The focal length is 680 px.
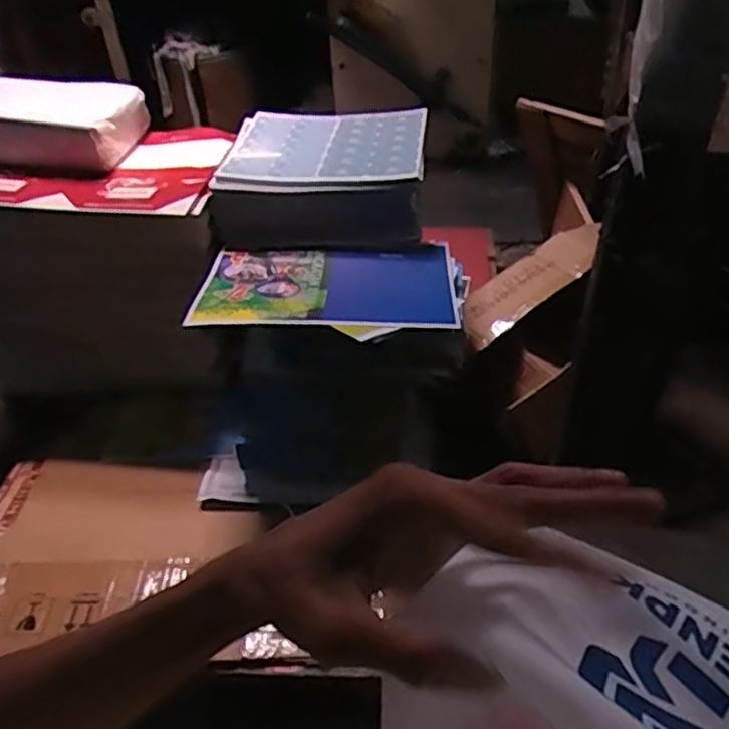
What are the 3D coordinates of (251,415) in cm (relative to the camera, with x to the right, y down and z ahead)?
(-22.9, 10.3, 136.7)

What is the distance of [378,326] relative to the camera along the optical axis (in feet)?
3.551

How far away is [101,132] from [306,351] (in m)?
0.679

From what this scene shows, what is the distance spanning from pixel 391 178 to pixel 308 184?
165 millimetres

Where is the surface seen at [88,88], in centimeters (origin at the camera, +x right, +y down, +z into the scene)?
(-57.1, -57.1, 139.8)

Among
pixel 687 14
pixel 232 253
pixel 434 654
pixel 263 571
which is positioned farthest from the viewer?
pixel 232 253

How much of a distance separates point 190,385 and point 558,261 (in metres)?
0.895

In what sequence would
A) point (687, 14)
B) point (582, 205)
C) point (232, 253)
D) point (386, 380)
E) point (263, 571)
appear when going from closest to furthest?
1. point (263, 571)
2. point (687, 14)
3. point (386, 380)
4. point (232, 253)
5. point (582, 205)

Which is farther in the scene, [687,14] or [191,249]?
[191,249]

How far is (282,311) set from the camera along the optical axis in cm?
116.9

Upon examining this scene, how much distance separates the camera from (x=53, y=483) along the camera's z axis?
144.3 cm

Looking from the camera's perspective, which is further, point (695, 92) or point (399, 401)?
point (399, 401)

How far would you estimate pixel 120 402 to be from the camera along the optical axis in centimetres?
173.3

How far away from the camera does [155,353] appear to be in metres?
1.599

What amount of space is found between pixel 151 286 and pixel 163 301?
0.044 meters

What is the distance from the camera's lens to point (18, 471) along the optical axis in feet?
4.648

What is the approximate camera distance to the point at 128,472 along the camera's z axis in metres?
1.467

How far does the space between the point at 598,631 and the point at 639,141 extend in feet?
2.320

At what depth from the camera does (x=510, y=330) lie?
1.444 m

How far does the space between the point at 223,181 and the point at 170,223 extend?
137 millimetres

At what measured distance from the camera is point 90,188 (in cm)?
133.5

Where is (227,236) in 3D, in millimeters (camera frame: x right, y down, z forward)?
(-277, -259, 1365)

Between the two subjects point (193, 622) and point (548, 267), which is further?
point (548, 267)
